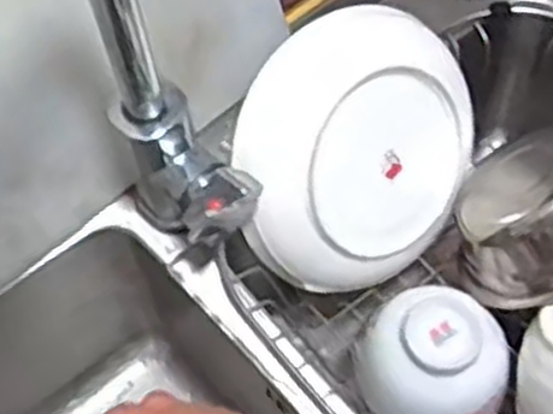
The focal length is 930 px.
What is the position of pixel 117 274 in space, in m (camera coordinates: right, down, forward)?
(-0.120, 0.051, 0.696)

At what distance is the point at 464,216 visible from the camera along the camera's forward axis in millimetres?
683

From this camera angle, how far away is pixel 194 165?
1.850ft

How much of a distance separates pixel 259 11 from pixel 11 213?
0.694 ft

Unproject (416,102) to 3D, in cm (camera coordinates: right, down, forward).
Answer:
(9.7, -7.3, 64.3)

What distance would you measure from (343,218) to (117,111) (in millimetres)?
180

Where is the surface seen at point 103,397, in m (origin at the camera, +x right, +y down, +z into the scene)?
(-0.145, 0.159, 0.775)

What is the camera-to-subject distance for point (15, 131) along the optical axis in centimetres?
57.1

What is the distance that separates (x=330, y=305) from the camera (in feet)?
2.375

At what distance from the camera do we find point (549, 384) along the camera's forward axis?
582 millimetres

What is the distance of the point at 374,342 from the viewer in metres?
0.655

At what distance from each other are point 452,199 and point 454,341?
4.53 inches

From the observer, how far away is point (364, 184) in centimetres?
63.8

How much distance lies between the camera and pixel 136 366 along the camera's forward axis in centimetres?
77.8

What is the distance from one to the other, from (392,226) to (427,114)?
8.3 centimetres

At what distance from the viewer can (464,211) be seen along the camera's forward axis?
2.250 feet
